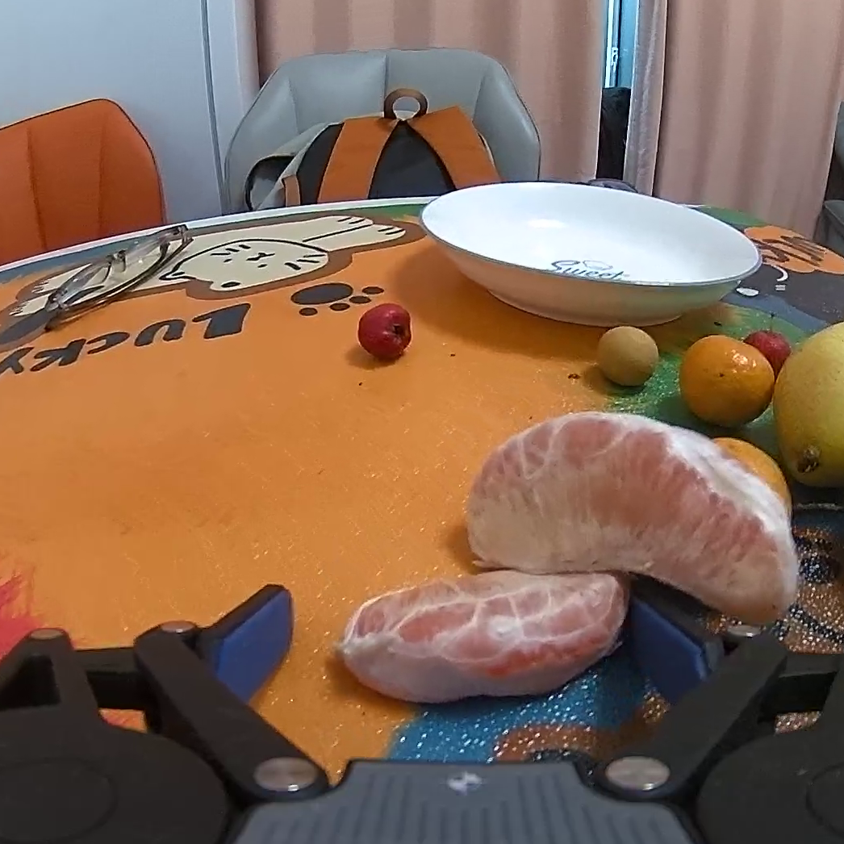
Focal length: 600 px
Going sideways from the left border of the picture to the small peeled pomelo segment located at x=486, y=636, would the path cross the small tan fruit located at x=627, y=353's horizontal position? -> no
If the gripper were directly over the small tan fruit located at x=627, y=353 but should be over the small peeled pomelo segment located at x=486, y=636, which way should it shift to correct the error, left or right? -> left
